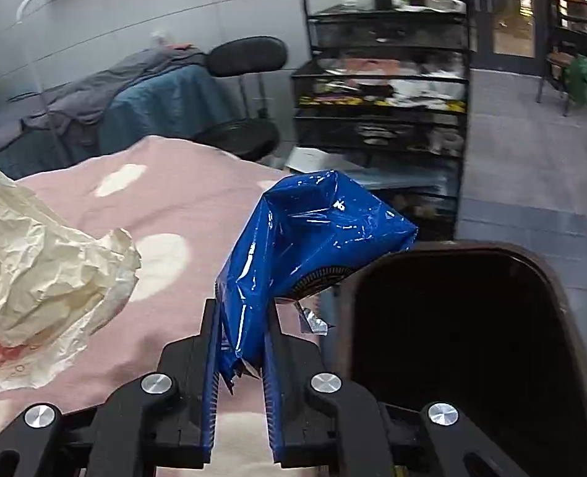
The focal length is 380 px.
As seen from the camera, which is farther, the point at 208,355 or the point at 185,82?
the point at 185,82

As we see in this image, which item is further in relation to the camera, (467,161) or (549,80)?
(549,80)

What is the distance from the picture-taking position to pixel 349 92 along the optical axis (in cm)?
66.8

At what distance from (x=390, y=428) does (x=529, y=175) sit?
7.239ft

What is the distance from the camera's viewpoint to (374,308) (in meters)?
0.370

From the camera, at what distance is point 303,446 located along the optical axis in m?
0.067

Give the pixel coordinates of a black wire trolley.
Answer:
[386,107]

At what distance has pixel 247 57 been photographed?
3.953 ft

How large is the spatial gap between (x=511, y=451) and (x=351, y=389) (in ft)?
1.219

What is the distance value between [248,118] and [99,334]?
1.254 m

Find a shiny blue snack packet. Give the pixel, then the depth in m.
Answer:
(305,238), 0.126 m

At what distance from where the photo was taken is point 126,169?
0.422 metres

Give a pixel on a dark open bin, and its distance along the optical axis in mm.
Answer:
(479, 362), 411 mm

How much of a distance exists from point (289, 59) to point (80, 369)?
1306 millimetres

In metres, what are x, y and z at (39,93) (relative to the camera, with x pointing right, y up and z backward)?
(-1.492, 0.863, -1.781)

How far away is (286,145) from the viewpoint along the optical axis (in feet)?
4.688

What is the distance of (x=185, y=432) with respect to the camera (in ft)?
0.217

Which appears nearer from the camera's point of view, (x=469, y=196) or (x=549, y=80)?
(x=469, y=196)

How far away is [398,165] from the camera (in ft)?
2.652

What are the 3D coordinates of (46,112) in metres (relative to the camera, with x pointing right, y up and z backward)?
(-0.730, 0.376, -0.916)

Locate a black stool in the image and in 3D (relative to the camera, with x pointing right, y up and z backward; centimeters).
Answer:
(245, 59), at (-15.4, 62.2, -121.3)
